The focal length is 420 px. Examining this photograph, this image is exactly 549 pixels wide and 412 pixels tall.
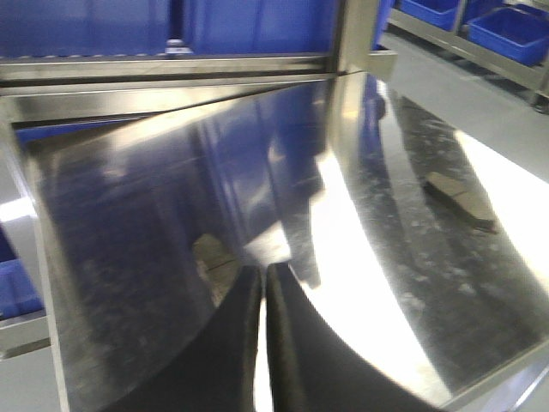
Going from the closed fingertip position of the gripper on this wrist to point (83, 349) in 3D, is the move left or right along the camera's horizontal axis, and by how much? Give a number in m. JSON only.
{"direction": "left", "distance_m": 0.157}

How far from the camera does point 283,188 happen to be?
553mm

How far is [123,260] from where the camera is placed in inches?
17.70

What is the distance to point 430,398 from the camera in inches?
13.75

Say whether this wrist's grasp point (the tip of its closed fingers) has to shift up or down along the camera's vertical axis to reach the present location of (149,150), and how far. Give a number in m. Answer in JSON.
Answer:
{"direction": "up", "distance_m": 0.083}

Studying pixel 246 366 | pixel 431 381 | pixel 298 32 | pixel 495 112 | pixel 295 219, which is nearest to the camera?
pixel 246 366

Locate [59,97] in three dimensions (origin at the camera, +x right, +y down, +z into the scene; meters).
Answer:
(-0.290, -0.127, 0.605)

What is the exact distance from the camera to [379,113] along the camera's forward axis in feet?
2.36

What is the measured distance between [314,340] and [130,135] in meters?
0.61

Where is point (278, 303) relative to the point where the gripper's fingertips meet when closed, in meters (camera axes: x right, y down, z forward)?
(0.003, -0.005, -0.027)

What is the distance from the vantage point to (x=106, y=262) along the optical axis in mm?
447

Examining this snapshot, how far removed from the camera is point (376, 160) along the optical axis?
2.009ft

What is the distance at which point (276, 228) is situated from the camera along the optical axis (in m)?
0.49

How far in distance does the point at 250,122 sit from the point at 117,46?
279mm

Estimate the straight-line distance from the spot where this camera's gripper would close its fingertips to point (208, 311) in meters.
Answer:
0.30

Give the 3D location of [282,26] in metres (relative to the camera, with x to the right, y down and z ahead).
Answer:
(0.034, -0.307, 0.813)

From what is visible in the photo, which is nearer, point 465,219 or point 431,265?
point 431,265

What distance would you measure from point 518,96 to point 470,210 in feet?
8.85

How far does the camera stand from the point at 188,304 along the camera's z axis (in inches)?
16.09

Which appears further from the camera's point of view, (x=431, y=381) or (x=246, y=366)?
(x=431, y=381)

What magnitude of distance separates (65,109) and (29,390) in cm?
84.1

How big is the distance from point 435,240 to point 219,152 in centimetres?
31.0

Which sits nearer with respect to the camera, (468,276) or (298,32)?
(468,276)

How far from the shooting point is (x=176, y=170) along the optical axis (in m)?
0.58

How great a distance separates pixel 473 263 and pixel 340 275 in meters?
0.15

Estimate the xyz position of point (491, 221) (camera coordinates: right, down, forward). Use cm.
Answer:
(26.6, 4.0, 50.3)

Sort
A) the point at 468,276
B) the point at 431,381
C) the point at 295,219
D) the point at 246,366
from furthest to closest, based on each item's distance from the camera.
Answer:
the point at 295,219
the point at 468,276
the point at 431,381
the point at 246,366
